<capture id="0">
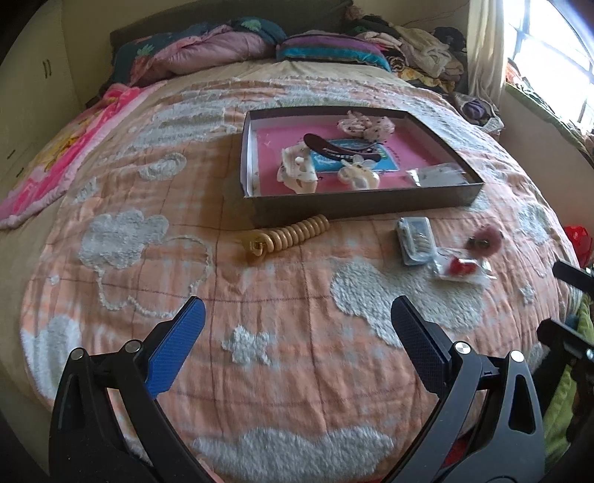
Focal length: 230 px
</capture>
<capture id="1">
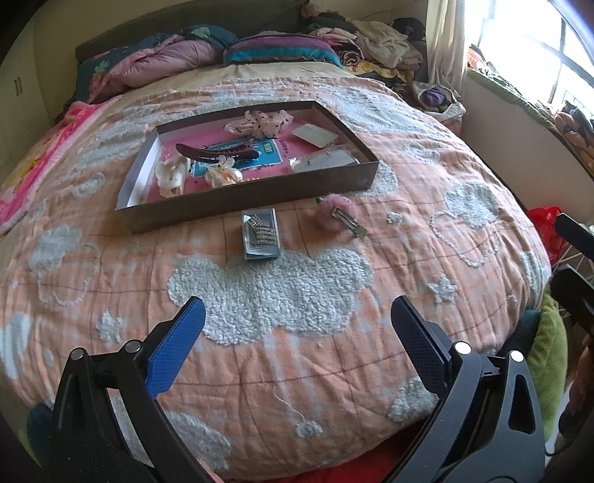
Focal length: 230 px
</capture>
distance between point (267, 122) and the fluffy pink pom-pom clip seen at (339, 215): 7.4 inches
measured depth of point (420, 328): 3.1 inches
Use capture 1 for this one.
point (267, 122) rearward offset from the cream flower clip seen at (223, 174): 2.4 inches
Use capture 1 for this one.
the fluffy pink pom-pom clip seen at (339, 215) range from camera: 8.1 inches
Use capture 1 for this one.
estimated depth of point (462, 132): 50.9 inches
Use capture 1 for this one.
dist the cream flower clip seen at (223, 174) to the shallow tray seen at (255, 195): 1.9 inches
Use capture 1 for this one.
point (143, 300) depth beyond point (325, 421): 1.5 inches
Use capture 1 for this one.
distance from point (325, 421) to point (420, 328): 4.6 inches
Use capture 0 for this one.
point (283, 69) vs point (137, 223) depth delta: 21.1 inches
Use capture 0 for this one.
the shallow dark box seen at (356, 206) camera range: 8.4 inches
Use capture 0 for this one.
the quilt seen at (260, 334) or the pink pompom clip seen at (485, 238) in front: the quilt
